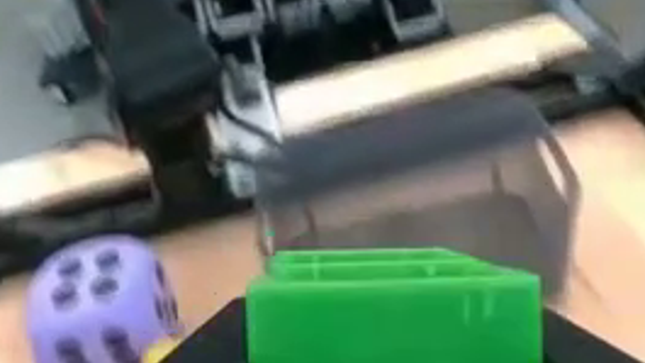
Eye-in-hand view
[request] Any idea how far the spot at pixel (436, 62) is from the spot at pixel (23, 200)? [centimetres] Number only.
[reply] 40.9
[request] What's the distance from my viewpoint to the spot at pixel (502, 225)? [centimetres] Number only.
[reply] 56.5
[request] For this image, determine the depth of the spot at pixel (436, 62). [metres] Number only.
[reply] 0.764
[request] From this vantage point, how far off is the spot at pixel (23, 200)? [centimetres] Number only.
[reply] 70.9
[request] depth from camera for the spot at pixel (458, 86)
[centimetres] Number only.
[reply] 71.3
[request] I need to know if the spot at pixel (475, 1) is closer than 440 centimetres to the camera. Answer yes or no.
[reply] yes
